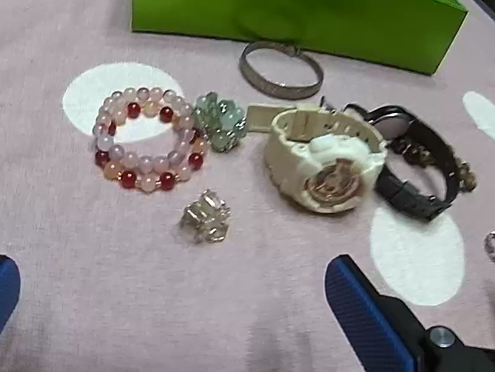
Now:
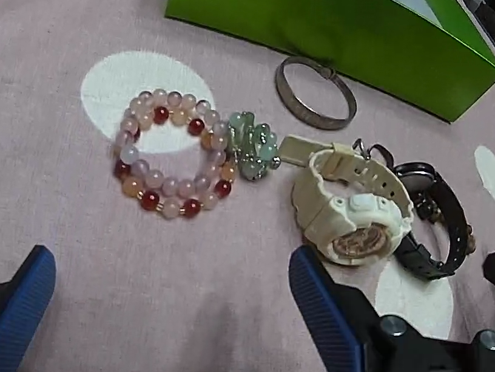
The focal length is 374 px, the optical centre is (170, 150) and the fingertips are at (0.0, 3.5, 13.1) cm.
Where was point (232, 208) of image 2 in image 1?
[208, 177]
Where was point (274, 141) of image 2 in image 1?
[240, 113]
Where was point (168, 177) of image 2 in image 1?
[142, 156]
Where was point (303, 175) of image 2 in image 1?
[271, 138]
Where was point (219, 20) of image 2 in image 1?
[182, 25]
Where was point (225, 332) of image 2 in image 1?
[211, 285]
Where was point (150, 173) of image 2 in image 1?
[125, 155]
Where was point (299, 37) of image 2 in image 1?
[260, 25]
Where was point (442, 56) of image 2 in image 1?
[406, 12]
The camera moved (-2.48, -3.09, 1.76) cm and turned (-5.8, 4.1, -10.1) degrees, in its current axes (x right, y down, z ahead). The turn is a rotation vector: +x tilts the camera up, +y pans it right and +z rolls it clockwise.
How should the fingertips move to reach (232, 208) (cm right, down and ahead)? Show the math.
Match in image 1: (208, 177)
Lens distortion: small
With the camera's turn undone = (208, 177) rotated by (5.8, -4.1, 10.1) degrees = (179, 143)
Shift in y = 143 - 208 = -65 px
Pixels from centre = 143 - 150 = -7 px
Depth = (focal length * move down - pixels from centre * move ahead) / shift = (374 * (-3.09) - (-7) * 1.76) / (-65) = (-1155.66 - (-12.32)) / (-65) = -1143.34 / (-65) = 17.6 cm
Right of the camera = (x - centre x) * depth / focal length = (232 - 170) * 17.6 / 374 = 2.9 cm
Down from the camera = (y - centre y) * depth / focal length = (208 - 150) * 17.6 / 374 = 2.7 cm
Offset = (right, down, depth) - fingertips = (2.9, 2.7, 17.6) - (0.0, 3.5, 13.1) = (2.9, -0.8, 4.5) cm
Between the fingers? no
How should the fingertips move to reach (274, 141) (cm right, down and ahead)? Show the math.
Match in image 1: (240, 113)
Lens distortion: small
With the camera's turn undone = (240, 113) rotated by (5.8, -4.1, 10.1) degrees = (222, 86)
Shift in y = 86 - 141 = -55 px
Pixels from centre = 86 - 150 = -64 px
Depth = (focal length * move down - pixels from centre * move ahead) / shift = (374 * (-3.09) - (-64) * 1.76) / (-55) = (-1155.66 - (-112.64)) / (-55) = -1043.02 / (-55) = 19.0 cm
Right of the camera ~ 5.5 cm
Down from the camera ~ -0.5 cm
Offset = (right, down, depth) - fingertips = (5.5, -0.5, 19.0) - (0.0, 3.5, 13.1) = (5.5, -4.0, 5.9) cm
Between the fingers? no
